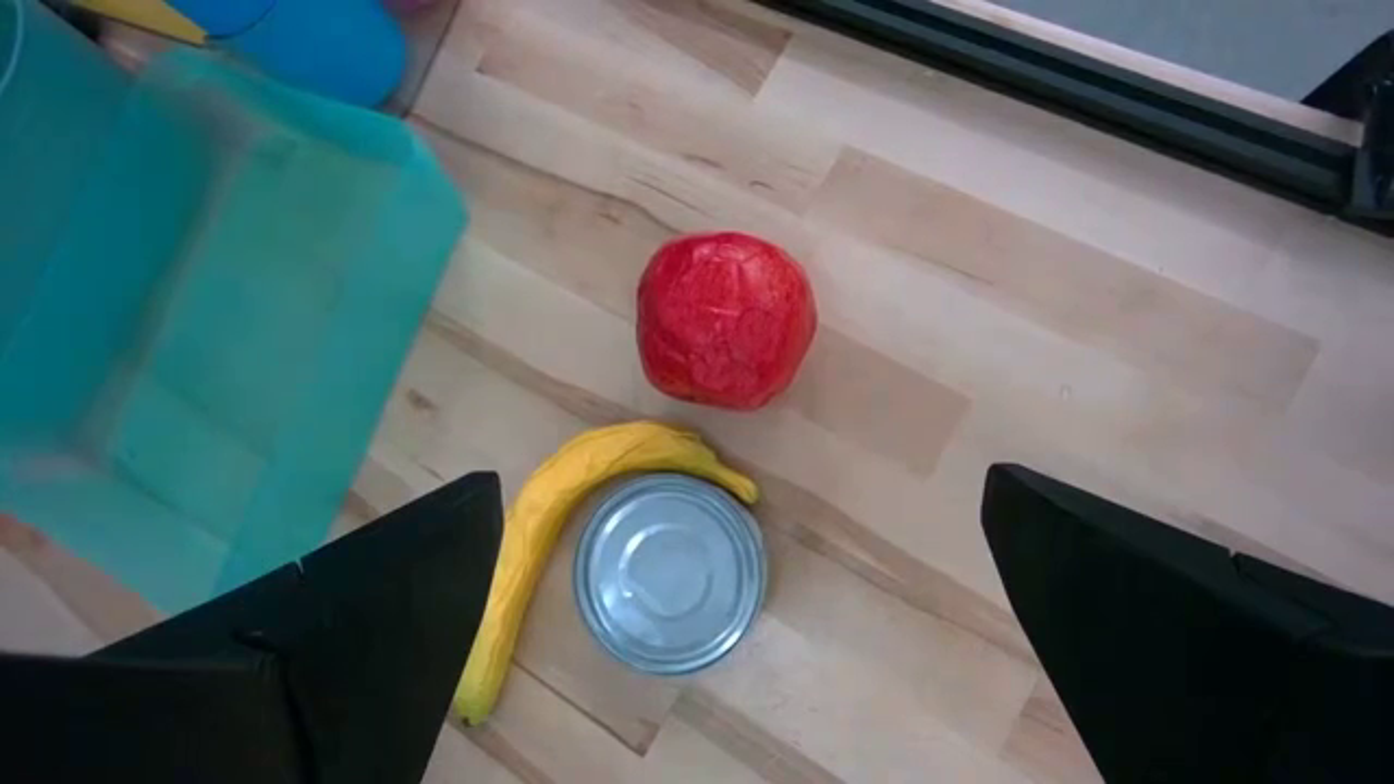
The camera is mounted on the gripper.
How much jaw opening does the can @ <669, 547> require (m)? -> 0.084
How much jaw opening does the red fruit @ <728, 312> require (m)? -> 0.072
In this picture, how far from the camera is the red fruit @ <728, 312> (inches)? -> 10.9
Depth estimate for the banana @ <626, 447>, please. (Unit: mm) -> 323
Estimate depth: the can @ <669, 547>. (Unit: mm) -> 313
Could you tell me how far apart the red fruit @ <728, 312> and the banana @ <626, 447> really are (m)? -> 0.085
